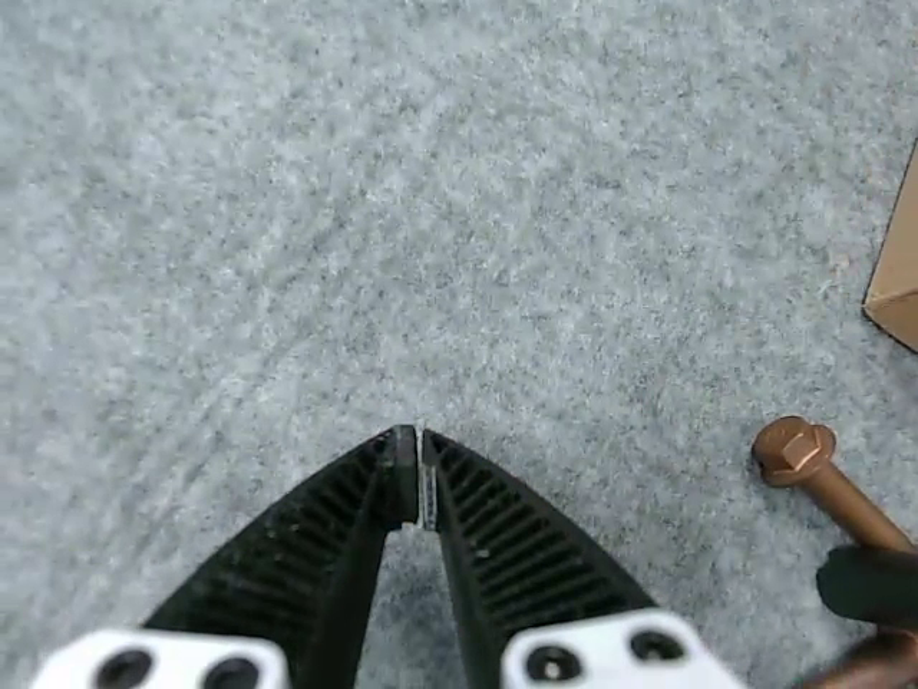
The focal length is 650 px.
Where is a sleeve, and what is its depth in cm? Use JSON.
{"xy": [868, 582], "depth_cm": 14.8}
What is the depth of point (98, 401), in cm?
14.7
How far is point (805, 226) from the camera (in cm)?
18.7
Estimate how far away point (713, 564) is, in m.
0.16
